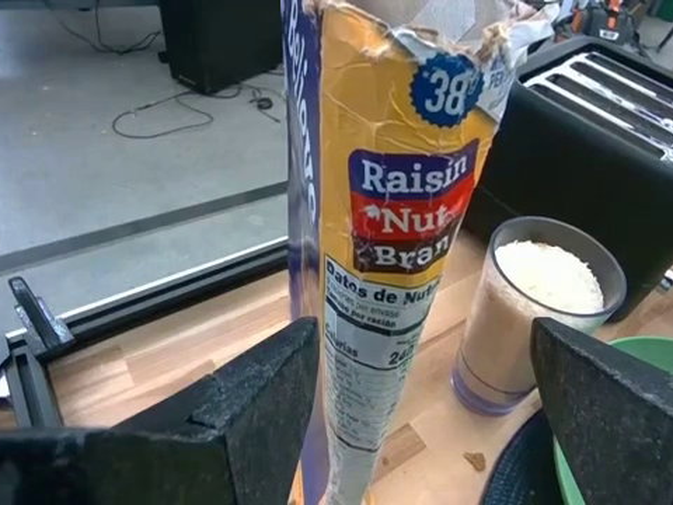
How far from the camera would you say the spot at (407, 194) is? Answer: ~8.6cm.
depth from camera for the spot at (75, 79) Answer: ~233.7cm.
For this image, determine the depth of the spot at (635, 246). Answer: ~36.7cm.
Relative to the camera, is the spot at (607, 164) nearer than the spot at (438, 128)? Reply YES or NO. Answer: NO.
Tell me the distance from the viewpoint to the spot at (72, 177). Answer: ~182.9cm.
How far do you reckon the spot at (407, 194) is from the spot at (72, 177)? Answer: ~203.1cm.
